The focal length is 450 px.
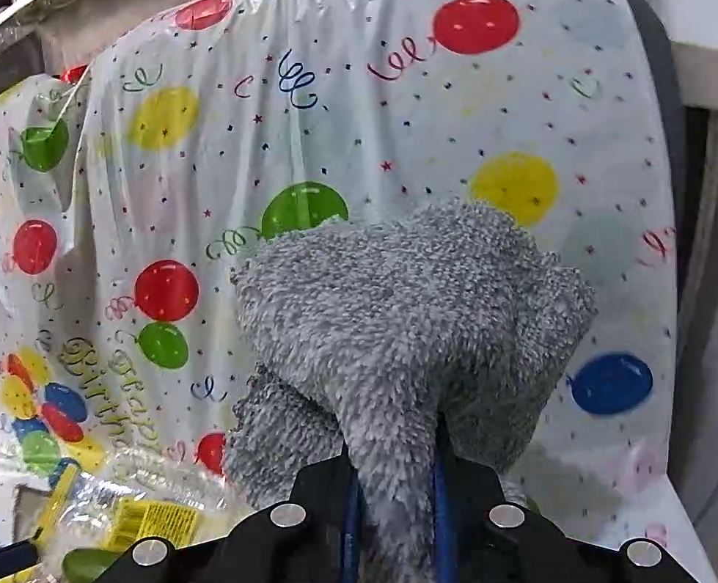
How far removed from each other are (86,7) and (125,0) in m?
0.100

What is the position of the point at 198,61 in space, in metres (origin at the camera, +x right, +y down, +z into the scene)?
(-0.105, -0.148, 0.254)

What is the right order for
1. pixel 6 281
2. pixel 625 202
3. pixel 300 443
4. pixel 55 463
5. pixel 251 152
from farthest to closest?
pixel 55 463 → pixel 6 281 → pixel 251 152 → pixel 625 202 → pixel 300 443

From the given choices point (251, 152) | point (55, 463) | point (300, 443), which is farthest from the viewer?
point (55, 463)

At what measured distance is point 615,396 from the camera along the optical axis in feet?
0.822

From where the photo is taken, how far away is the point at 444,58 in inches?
9.10

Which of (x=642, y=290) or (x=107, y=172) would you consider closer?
(x=642, y=290)

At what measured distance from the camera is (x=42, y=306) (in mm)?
282

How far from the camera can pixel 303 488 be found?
87 millimetres

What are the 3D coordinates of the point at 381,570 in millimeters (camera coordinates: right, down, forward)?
(4, 63, 89)

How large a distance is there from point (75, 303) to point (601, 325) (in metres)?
0.358

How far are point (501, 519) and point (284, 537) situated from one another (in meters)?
0.038

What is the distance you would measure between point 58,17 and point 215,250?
0.838 metres

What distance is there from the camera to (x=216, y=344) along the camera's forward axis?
0.940 feet

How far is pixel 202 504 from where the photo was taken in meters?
0.299

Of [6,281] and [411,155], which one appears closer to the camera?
[411,155]

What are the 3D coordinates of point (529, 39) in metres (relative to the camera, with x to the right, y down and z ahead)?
(0.093, -0.145, 0.217)

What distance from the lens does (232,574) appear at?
60 mm

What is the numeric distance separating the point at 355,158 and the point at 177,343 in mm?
168

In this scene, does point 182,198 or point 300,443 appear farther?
point 182,198

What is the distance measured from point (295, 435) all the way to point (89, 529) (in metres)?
0.242

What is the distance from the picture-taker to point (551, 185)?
0.755 ft

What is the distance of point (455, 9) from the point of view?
0.226 m
